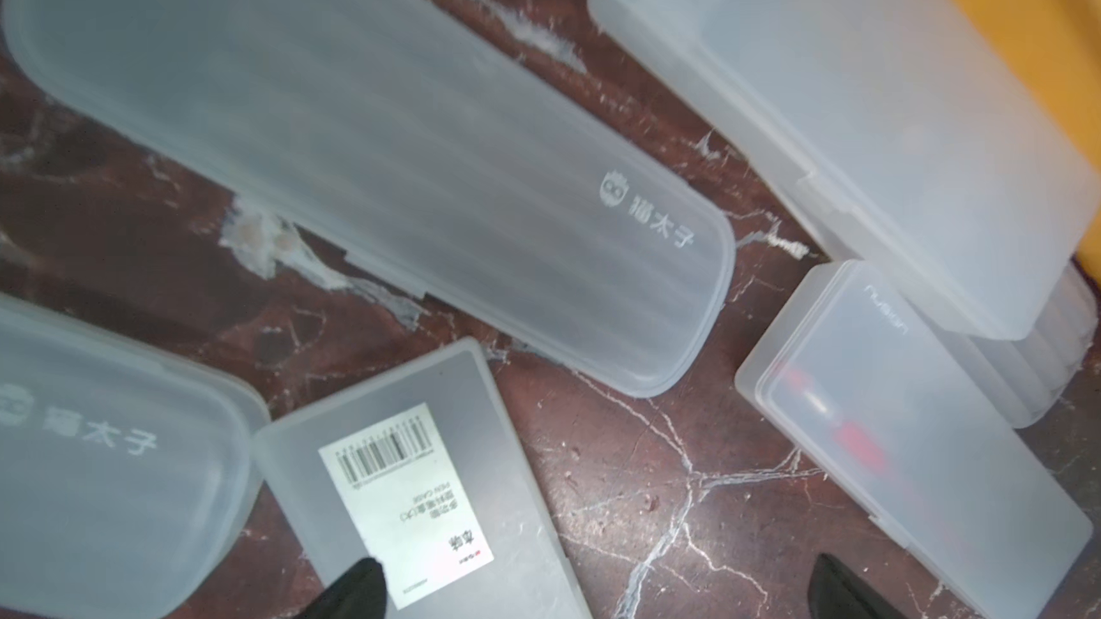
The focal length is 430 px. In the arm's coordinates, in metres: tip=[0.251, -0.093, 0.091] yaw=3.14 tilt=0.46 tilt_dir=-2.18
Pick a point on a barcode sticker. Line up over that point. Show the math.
Barcode sticker: pixel (447, 514)
Spot straight below the gripper: (541, 445)
Error right in the picture ≈ -0.035 m
Error up in the picture ≈ -0.011 m
Picture right, in the arm's axes = (cos(yaw), sin(yaw)) = (cos(3.14), sin(3.14)) = (-1.000, 0.002)
Picture up, in the arm's axes = (-sin(yaw), cos(yaw)) = (-0.002, -1.000)
Move = error right * picture right + error up * picture up = -0.035 * (-1.000, 0.002) + (-0.011) * (-0.002, -1.000) = (0.035, 0.011) m
Target = tip + move = (0.251, -0.093) + (0.035, 0.011) = (0.286, -0.082) m
Distance to move = sqrt(0.035^2 + 0.011^2) = 0.037 m
Already lined up (within 0.02 m)? 0.037 >= 0.02, so no
